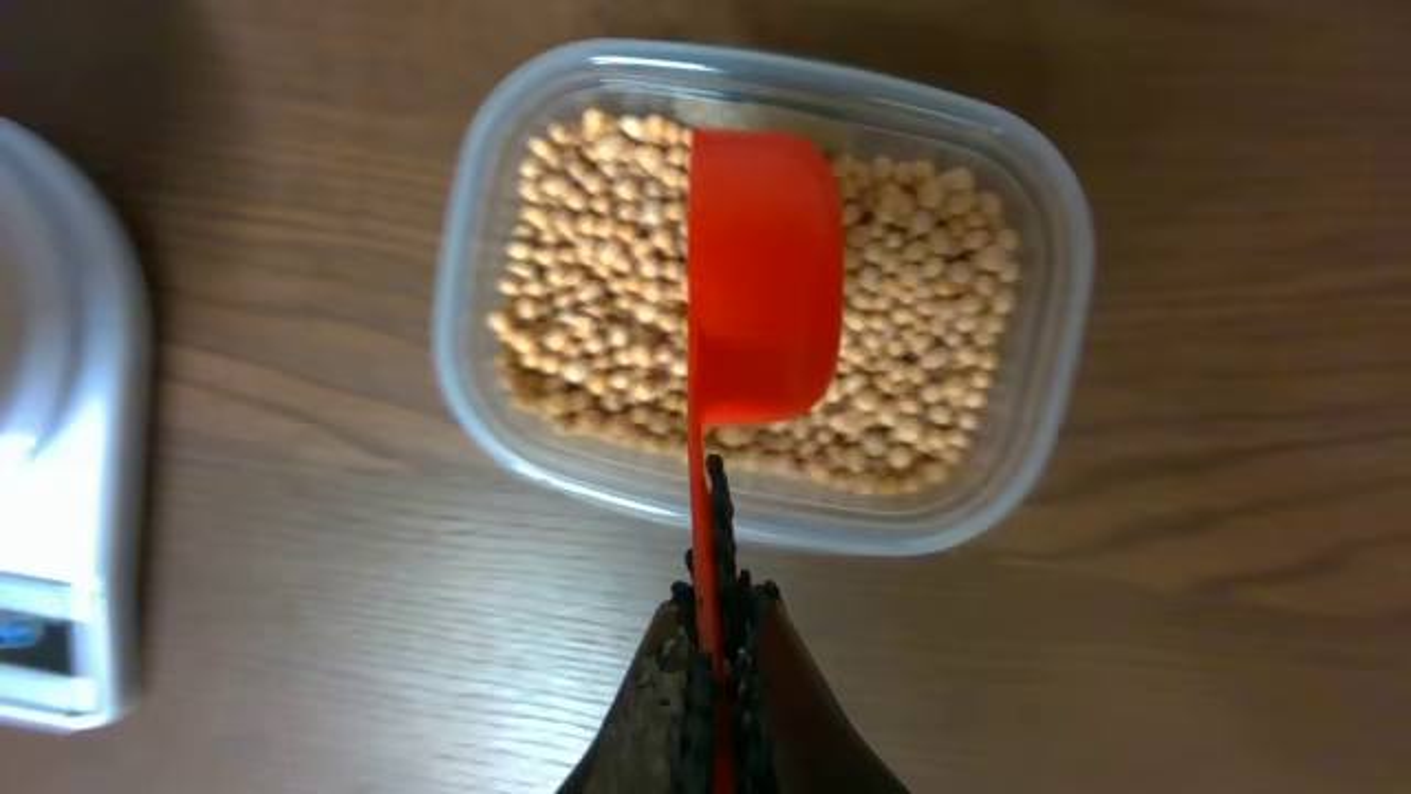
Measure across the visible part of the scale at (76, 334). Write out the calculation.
Actual span ≈ 20.6 cm
Edges: (74, 170), (74, 728)
Span in the image = 728 - 170 = 558 px
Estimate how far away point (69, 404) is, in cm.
24.1
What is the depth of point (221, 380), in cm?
26.4
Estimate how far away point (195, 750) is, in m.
0.28
